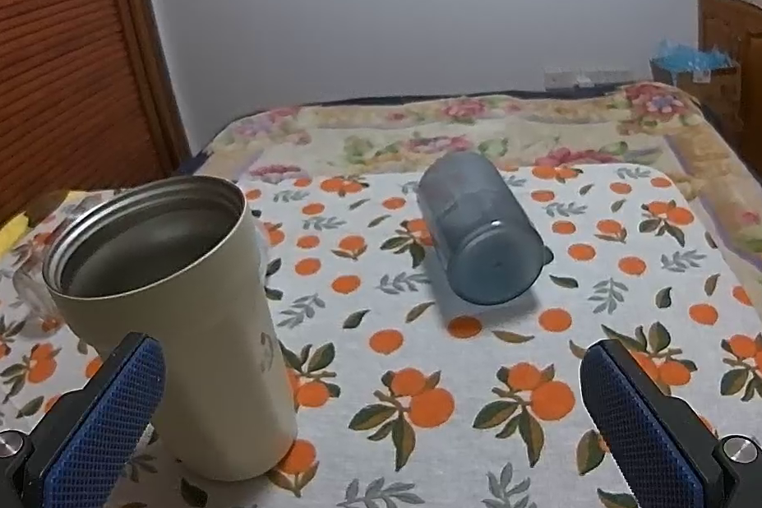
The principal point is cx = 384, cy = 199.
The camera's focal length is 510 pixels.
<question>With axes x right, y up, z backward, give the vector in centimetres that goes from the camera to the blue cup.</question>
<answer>(6.4, -2.1, -29.3)</answer>
